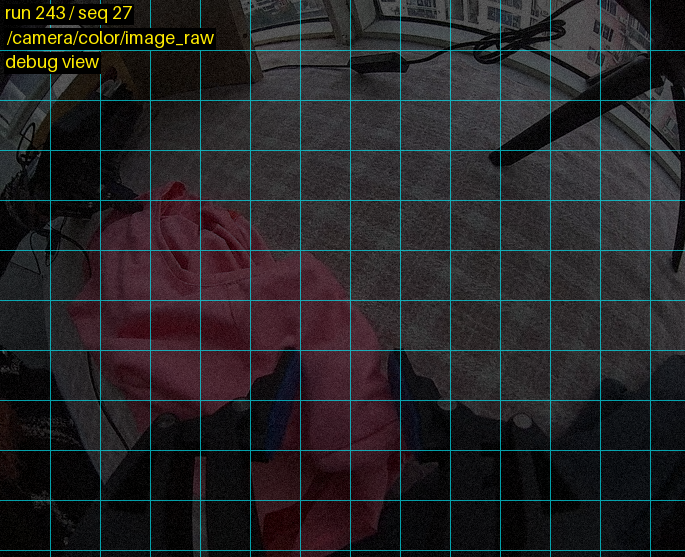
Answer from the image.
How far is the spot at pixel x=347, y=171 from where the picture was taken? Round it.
around 17 cm

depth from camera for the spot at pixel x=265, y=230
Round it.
around 18 cm

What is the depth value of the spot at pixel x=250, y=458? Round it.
around 6 cm

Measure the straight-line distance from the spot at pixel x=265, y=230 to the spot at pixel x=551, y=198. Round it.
around 20 cm

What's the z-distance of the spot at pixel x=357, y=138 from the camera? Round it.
around 18 cm

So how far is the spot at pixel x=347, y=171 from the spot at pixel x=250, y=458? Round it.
around 18 cm

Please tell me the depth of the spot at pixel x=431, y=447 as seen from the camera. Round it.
around 6 cm

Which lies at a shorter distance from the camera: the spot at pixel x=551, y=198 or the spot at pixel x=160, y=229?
the spot at pixel x=551, y=198

